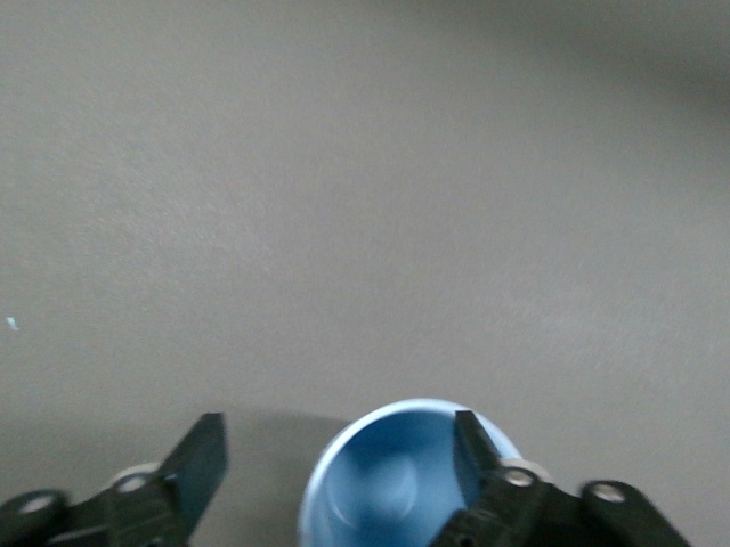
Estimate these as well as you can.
### Q: distance between the cup @ 388,484 and the spot at pixel 179,18, in inches? Number only.
12.3

### How far is the cup @ 388,484 from me, looking through this camera, in inches? Number only.
9.3

### How far is it from the spot at pixel 459,438 over to the spot at pixel 464,407, in inches? Number only.
4.7

### How far would I have to move to get from the spot at pixel 382,237 to the spot at pixel 418,483 in a straight line, in inches? Number only.
5.5

